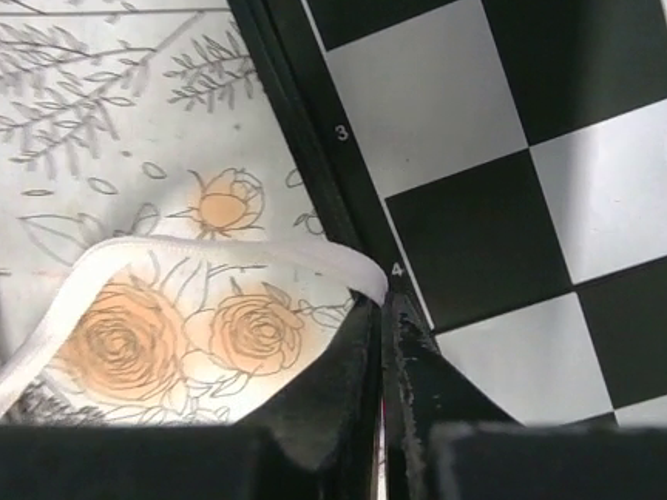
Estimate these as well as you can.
[INFO] distant one of the point at (57, 165), the point at (289, 17): The point at (57, 165).
[INFO] the point at (173, 34) depth (from camera): 17 centimetres.
[INFO] the point at (99, 295) depth from viewpoint: 20 centimetres.
[INFO] straight-line distance the point at (629, 114) to the point at (289, 17): 8 centimetres.
[INFO] front-most of the point at (178, 233), the point at (494, 297): The point at (494, 297).
[INFO] distance from camera to the point at (629, 114): 14 centimetres.
